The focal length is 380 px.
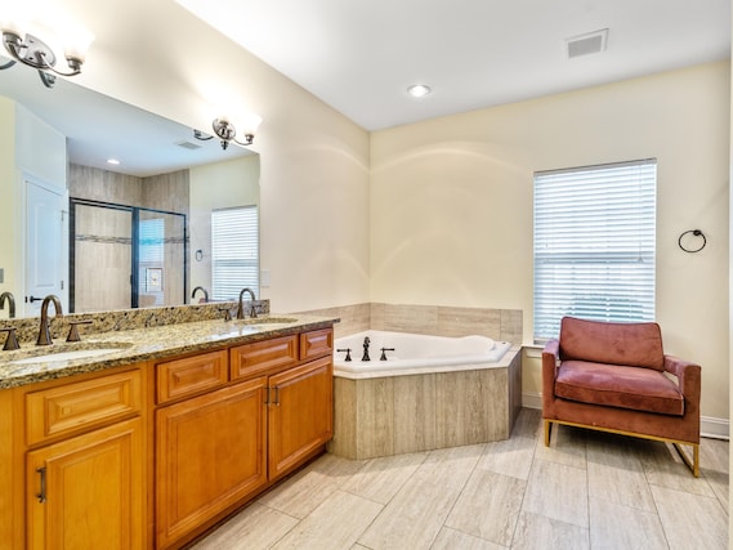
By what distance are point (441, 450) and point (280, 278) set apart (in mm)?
1654

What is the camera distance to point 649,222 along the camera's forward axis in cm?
286

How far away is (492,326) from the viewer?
340 cm

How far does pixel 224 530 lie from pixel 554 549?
146 centimetres

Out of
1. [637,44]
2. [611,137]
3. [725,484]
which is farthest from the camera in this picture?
[611,137]

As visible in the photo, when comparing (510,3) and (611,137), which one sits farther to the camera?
(611,137)

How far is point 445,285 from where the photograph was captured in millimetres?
3633

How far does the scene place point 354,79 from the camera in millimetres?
2938

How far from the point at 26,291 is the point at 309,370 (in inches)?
53.6

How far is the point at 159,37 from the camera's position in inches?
82.4

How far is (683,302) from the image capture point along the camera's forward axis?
2.76 metres

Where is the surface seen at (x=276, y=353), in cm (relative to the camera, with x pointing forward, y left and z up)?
(203, 48, -42)

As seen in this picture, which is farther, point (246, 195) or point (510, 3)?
point (246, 195)

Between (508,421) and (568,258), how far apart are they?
1446mm

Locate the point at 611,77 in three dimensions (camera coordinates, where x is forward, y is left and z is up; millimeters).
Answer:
(2872, -1863, 1499)

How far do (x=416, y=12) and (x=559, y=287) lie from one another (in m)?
2.32

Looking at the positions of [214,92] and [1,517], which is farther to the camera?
[214,92]

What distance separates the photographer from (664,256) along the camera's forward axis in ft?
9.20

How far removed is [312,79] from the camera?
9.62 feet

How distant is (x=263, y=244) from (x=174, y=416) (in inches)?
56.3

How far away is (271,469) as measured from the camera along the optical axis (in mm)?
1984

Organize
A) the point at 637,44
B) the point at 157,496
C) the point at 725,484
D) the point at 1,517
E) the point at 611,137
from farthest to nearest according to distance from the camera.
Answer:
the point at 611,137 > the point at 637,44 > the point at 725,484 > the point at 157,496 > the point at 1,517

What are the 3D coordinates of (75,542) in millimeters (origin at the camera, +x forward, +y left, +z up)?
(1233, 926, -853)
